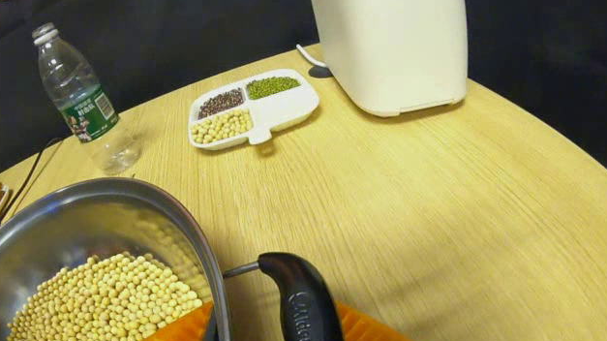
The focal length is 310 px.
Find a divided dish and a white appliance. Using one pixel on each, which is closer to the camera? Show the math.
Divided dish: pixel (255, 108), depth ≈ 33.9 cm
White appliance: pixel (390, 35), depth ≈ 21.4 cm
Depths: 21.4 < 33.9
Answer: white appliance
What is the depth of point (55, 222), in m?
0.204
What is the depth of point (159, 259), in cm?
20.4
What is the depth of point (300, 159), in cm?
26.9
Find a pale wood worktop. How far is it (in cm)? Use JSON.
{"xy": [468, 218], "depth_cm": 17.0}
